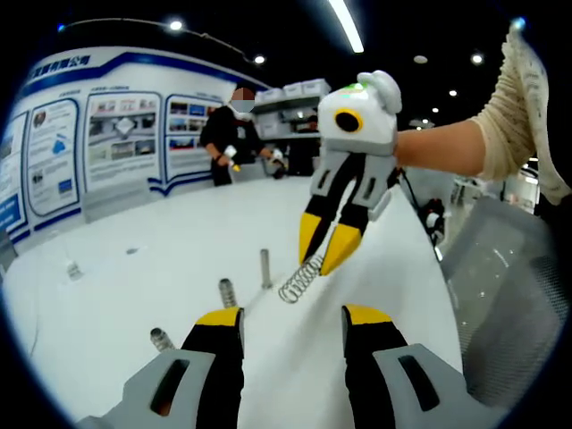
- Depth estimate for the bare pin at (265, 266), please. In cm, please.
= 24.0
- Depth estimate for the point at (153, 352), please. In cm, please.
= 12.2
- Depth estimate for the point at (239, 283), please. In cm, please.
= 25.9
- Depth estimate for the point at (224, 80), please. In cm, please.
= 217.2
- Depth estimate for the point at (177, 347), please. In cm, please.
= 13.9
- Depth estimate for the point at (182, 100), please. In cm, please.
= 171.8
